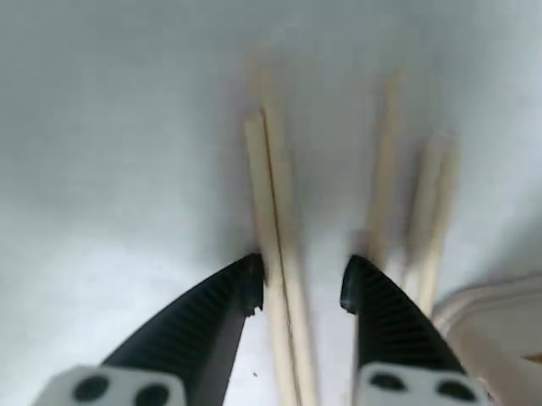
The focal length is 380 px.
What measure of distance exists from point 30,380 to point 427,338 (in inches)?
5.17

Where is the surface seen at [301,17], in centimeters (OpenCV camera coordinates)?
(0.6, -4.9, 10.1)

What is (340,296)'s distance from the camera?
130mm

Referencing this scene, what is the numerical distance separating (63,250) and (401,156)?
107 mm

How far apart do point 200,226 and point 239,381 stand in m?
0.06

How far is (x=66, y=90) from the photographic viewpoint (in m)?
0.10

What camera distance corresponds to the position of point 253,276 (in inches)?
4.57

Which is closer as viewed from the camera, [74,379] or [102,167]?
[74,379]

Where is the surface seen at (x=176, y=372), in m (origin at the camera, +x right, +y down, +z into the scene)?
(-0.022, 0.036, 0.081)

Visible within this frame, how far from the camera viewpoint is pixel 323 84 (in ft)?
0.35

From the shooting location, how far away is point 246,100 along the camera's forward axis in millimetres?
106

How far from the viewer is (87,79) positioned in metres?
0.10

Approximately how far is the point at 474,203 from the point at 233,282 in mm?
80

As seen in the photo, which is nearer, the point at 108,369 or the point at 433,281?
the point at 108,369

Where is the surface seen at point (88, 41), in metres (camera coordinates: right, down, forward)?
(-0.049, -0.041, 0.098)

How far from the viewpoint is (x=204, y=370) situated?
0.08 meters

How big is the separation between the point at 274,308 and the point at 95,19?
0.10 m

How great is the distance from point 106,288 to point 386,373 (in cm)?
8.9

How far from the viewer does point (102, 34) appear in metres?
0.10

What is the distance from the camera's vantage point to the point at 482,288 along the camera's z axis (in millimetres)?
132

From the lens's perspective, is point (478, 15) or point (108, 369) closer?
point (108, 369)
